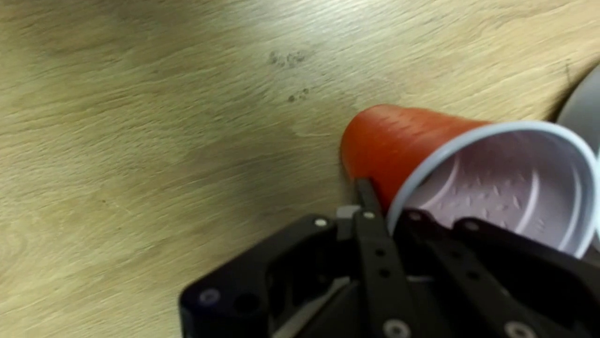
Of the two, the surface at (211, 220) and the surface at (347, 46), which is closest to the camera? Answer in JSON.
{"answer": "surface at (347, 46)"}
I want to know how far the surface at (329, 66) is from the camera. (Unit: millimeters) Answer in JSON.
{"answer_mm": 255}
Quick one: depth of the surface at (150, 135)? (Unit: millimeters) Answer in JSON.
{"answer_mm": 267}
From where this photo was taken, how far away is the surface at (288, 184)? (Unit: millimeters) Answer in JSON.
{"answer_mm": 283}
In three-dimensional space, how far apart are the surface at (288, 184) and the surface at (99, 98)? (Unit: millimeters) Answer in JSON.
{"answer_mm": 157}
